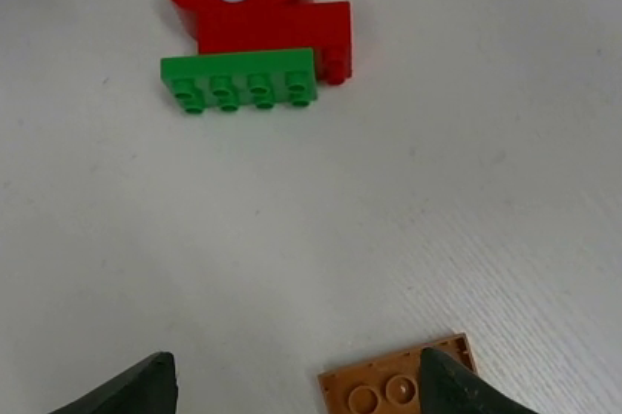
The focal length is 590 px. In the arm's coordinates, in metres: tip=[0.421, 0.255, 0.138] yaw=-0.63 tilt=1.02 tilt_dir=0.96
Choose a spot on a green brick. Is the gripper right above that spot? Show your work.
Green brick: pixel (260, 79)
Spot straight below the gripper: (316, 367)
Offset right in the image ~ -0.020 m
Offset up in the image ~ 0.118 m
Image right, in the arm's axes = (cos(yaw), sin(yaw)) = (cos(-0.63), sin(-0.63)) = (0.808, -0.589)
Image up, in the arm's axes = (-sin(yaw), cos(yaw)) = (0.589, 0.808)
Move = offset right * image right + offset up * image up = -0.020 * (0.808, -0.589) + 0.118 * (0.589, 0.808) = (0.053, 0.107) m
Target = tip + move = (0.421, 0.255) + (0.053, 0.107) = (0.474, 0.362) m
Distance to move = sqrt(0.053**2 + 0.107**2) = 0.119 m
Lined up (within 0.02 m)? 0.119 >= 0.02, so no
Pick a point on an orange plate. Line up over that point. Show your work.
Orange plate: pixel (371, 401)
Spot straight below the gripper: (316, 367)
Offset right in the image ~ 0.024 m
Offset up in the image ~ -0.015 m
Image right, in the arm's axes = (cos(yaw), sin(yaw)) = (cos(-0.63), sin(-0.63)) = (0.808, -0.589)
Image up, in the arm's axes = (-sin(yaw), cos(yaw)) = (0.589, 0.808)
Move = offset right * image right + offset up * image up = 0.024 * (0.808, -0.589) + (-0.015) * (0.589, 0.808) = (0.011, -0.026) m
Target = tip + move = (0.421, 0.255) + (0.011, -0.026) = (0.432, 0.229) m
Distance to move = sqrt(0.011**2 + (-0.026)**2) = 0.028 m
Already lined up (within 0.02 m)? 0.028 >= 0.02, so no
